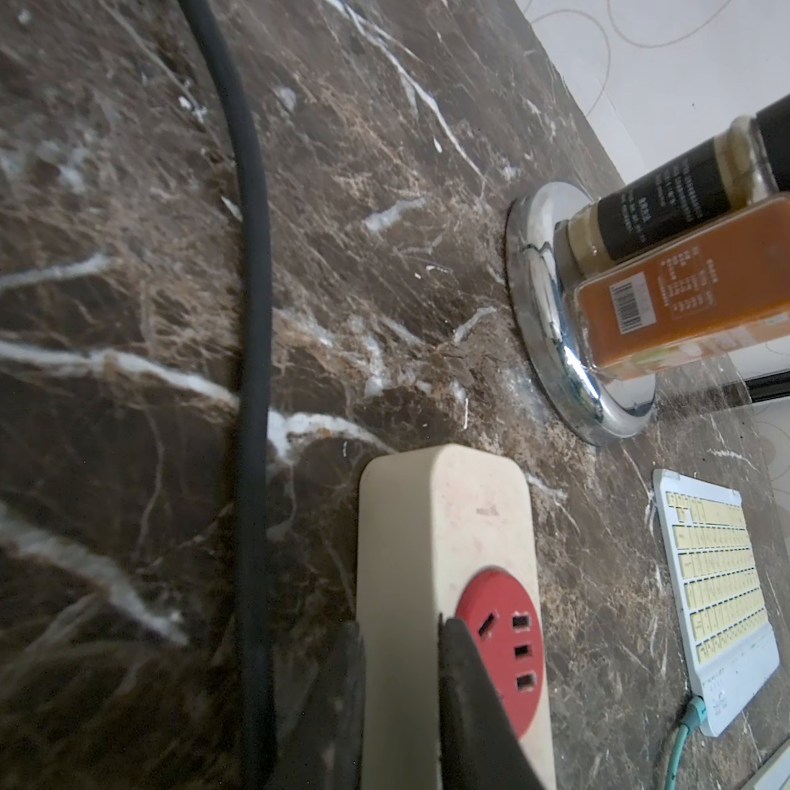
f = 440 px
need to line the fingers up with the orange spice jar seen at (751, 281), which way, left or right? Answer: right
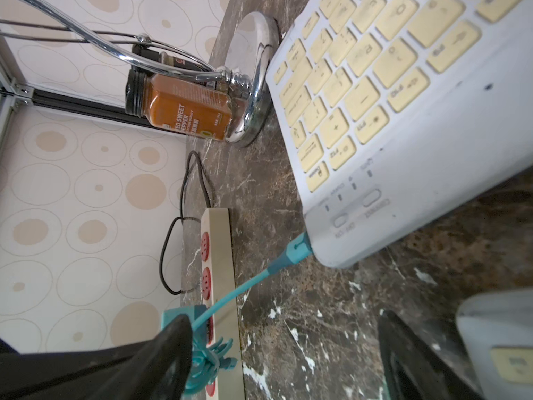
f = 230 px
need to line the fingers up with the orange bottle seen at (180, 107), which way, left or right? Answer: left
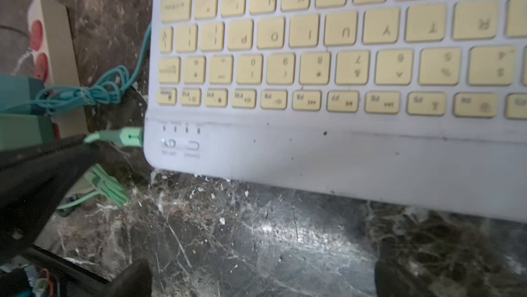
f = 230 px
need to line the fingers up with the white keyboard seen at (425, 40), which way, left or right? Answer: right
